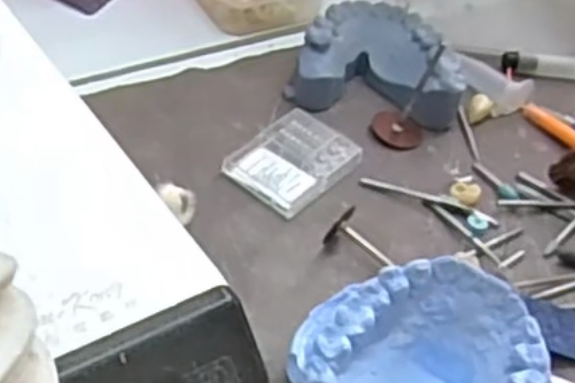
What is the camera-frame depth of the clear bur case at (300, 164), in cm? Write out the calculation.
Edge pixels: (221, 172), (361, 149)
Real span parallel to the image plane ~ 5.4 cm
Apparent span = sqrt((361 - 221)**2 + (172 - 149)**2) = 142 px
Focal length ~ 870 px
Distance from the camera = focal length * real span / apparent span = 870 * 5.4 / 142 = 33.1 cm
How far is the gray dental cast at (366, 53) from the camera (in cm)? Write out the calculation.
Edge pixels: (286, 86), (465, 86)
Real span parallel to the image plane ~ 7.5 cm
Apparent span = 465 - 286 = 179 px
Distance from the camera = focal length * real span / apparent span = 870 * 7.5 / 179 = 36.5 cm
